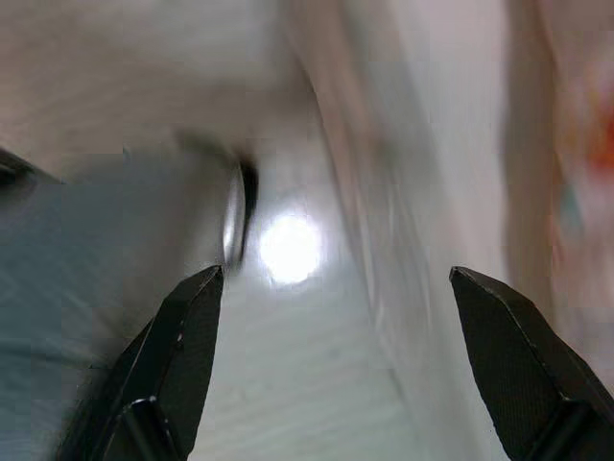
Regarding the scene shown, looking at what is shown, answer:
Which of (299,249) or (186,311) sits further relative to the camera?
(299,249)

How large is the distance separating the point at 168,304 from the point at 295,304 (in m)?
0.551

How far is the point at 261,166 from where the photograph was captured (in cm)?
59.8

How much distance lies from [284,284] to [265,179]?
0.169 meters

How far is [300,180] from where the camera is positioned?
0.608 meters

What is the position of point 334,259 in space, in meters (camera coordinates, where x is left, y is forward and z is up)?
(-0.043, 0.620, -0.054)

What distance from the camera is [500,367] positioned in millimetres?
85

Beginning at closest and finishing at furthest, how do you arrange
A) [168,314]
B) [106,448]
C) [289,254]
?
[106,448] < [168,314] < [289,254]

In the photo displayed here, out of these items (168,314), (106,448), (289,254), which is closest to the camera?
(106,448)

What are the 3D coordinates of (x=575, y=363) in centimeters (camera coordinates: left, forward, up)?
(-4.9, 7.1, -2.5)

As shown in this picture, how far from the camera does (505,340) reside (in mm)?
84

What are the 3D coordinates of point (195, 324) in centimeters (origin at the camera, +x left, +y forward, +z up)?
(2.4, 8.4, -2.1)

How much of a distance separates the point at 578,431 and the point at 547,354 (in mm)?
13

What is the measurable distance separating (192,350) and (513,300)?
2.79 inches

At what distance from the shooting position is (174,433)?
0.234 ft

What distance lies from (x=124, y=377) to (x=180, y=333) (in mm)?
12

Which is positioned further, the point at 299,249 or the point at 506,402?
the point at 299,249

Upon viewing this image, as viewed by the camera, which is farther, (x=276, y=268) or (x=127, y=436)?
(x=276, y=268)

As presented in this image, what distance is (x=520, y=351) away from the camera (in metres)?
0.078

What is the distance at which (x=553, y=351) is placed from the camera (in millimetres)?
74

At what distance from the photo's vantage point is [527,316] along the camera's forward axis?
0.267 feet

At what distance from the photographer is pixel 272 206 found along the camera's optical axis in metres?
0.611
